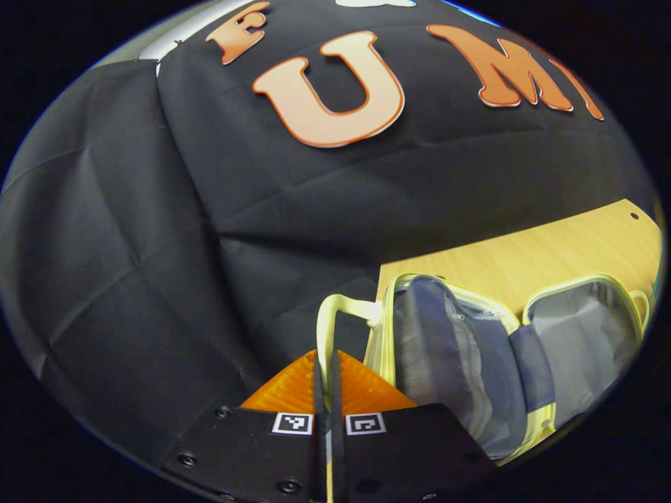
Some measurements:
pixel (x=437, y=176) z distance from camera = 45 cm
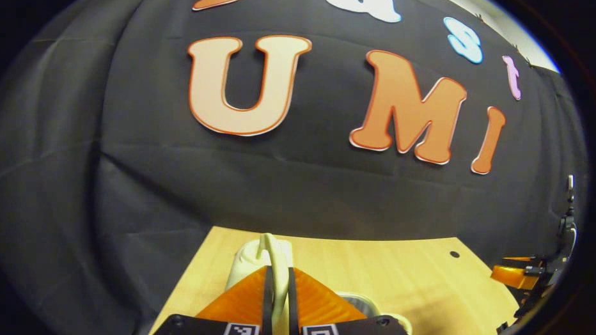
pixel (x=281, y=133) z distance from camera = 54 cm
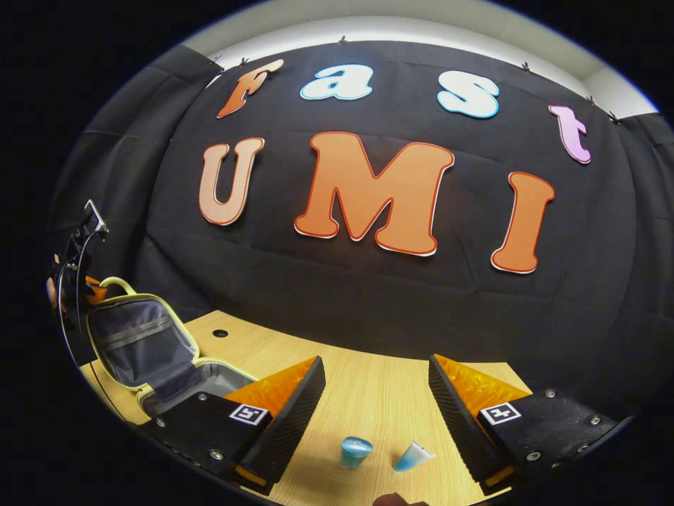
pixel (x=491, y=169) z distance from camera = 36 cm
